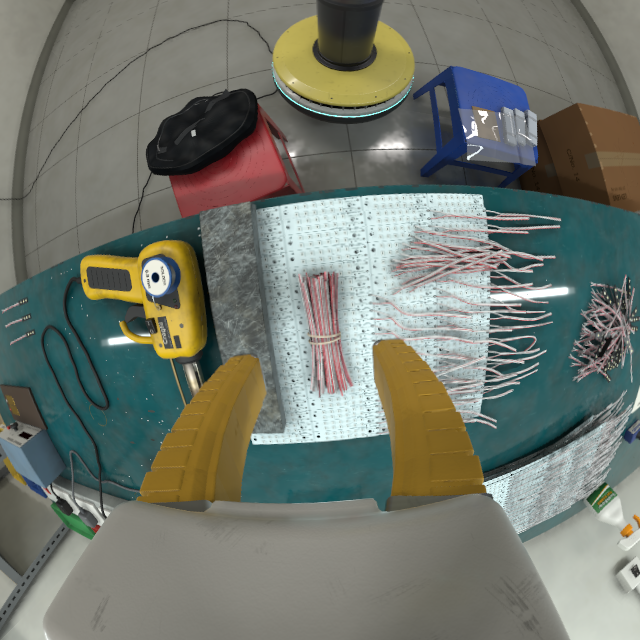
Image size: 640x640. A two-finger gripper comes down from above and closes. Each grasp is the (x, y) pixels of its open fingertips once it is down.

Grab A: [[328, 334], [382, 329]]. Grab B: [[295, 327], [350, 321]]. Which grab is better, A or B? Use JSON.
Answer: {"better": "B", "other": "finger_hits_object"}

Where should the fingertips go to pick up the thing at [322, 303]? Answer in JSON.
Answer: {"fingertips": [[296, 336], [351, 330]]}

